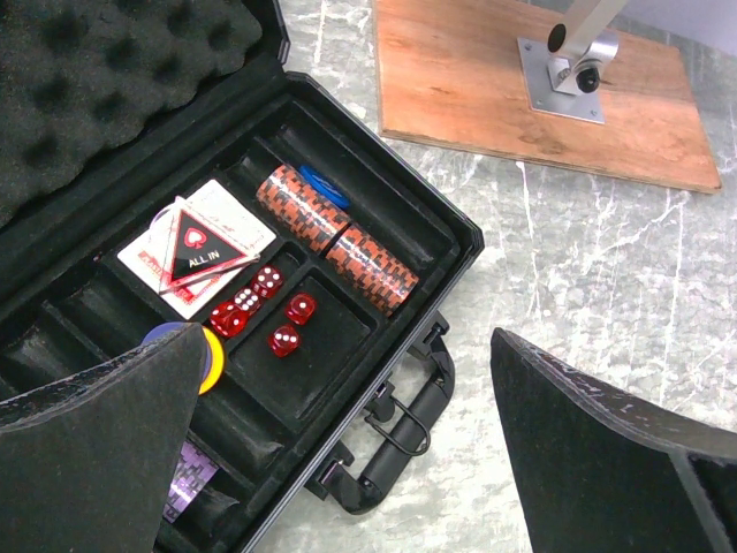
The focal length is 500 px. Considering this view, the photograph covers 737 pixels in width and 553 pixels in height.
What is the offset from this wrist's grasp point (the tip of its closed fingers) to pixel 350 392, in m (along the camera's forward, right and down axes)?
(0.190, -0.005, 0.061)

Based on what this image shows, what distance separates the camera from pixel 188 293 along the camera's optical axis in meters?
0.341

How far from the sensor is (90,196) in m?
0.306

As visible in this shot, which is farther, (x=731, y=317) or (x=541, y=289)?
(x=731, y=317)

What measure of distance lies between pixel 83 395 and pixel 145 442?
2.7 centimetres

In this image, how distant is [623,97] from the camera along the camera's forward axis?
60.0cm

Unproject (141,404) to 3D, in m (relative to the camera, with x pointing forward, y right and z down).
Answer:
(0.107, -0.049, 0.028)

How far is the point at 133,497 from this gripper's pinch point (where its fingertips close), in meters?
0.069

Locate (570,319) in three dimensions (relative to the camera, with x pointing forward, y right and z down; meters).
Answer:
(0.474, 0.193, 0.041)

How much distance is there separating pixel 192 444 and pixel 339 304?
14.5 cm

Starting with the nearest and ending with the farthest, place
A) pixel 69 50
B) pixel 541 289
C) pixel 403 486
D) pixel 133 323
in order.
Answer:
pixel 69 50
pixel 133 323
pixel 403 486
pixel 541 289

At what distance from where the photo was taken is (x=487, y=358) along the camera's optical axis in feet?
1.409

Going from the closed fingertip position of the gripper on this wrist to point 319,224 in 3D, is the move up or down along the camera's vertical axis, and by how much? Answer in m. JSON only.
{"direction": "up", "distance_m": 0.057}

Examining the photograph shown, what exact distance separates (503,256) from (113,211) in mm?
333

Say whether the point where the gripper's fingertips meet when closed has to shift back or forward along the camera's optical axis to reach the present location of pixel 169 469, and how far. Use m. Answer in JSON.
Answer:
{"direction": "back", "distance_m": 0.025}

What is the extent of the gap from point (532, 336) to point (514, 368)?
34.8 centimetres

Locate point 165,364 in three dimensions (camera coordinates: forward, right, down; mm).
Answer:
(119, -49, 21)

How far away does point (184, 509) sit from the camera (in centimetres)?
30.1

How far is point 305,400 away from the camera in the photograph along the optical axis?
1.177 ft

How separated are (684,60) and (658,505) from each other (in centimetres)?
82.3

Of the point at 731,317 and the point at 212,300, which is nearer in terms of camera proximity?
the point at 212,300

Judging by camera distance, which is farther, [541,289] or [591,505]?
[541,289]

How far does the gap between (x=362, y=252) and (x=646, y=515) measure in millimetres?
312

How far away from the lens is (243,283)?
0.361 metres

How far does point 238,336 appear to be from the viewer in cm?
34.7

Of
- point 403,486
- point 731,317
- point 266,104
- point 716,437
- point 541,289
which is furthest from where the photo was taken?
point 731,317

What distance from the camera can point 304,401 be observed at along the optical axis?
35.9 centimetres
